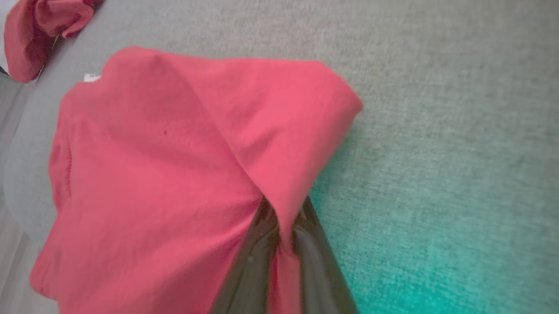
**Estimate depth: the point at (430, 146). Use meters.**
Measured from the camera, the point at (430, 146) is 0.086 m away.

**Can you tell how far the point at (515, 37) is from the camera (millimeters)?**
In camera coordinates, the point at (515, 37) has a depth of 84 mm.

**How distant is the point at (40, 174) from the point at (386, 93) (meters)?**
Straight-line distance, the point at (386, 93) to the point at (40, 174): 0.367 m.

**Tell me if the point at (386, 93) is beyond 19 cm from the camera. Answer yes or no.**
No

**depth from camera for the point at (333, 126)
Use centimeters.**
The point at (333, 126) sits 8.5 cm from the camera.

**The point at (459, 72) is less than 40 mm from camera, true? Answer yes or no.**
No

